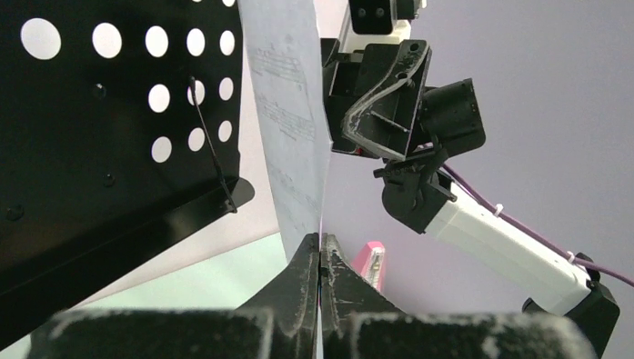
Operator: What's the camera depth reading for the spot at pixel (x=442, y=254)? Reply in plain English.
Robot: 92.1 centimeters from the camera.
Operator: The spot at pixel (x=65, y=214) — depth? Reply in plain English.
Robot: 26.4 centimeters.
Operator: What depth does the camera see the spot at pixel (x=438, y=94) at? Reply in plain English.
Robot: It's about 39.3 centimeters away.
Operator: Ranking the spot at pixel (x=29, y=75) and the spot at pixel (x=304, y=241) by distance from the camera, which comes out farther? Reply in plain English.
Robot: It would be the spot at pixel (x=29, y=75).
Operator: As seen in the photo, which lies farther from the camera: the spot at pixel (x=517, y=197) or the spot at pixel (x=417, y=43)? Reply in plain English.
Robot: Looks like the spot at pixel (x=517, y=197).
